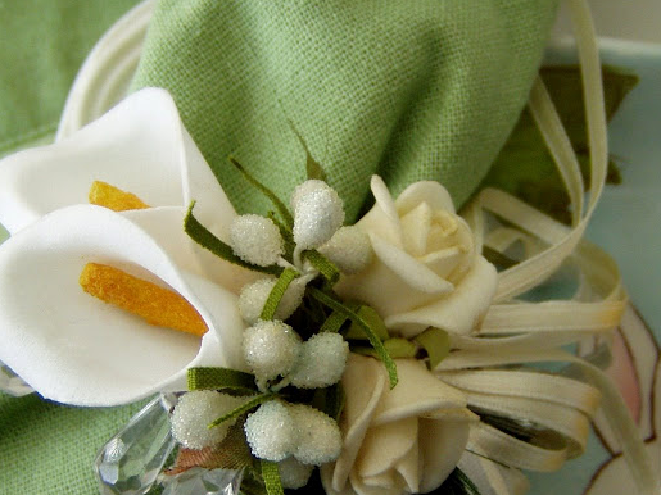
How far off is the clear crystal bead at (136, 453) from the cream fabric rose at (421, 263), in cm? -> 4.1 cm
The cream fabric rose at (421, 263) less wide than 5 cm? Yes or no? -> yes
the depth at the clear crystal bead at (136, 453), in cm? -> 13.9 cm
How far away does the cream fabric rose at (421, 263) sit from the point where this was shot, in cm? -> 13.5 cm
